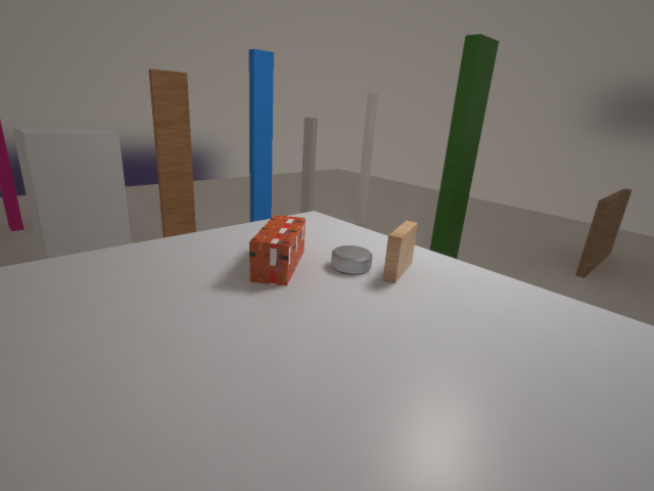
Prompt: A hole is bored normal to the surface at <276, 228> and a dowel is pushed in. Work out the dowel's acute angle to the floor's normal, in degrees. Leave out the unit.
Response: 0

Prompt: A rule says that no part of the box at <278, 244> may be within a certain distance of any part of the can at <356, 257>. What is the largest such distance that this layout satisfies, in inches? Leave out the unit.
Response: 2.7

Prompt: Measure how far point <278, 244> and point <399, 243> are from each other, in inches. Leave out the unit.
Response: 8.8

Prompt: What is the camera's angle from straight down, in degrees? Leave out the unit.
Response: 70

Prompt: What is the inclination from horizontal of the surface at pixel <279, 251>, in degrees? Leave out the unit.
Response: 90

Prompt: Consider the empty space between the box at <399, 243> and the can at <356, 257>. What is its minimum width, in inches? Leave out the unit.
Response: 1.4

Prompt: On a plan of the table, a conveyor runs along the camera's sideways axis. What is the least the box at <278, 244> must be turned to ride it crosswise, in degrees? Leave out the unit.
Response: 5

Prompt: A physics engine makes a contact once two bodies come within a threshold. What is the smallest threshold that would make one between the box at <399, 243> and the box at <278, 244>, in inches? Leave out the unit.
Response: 6.9

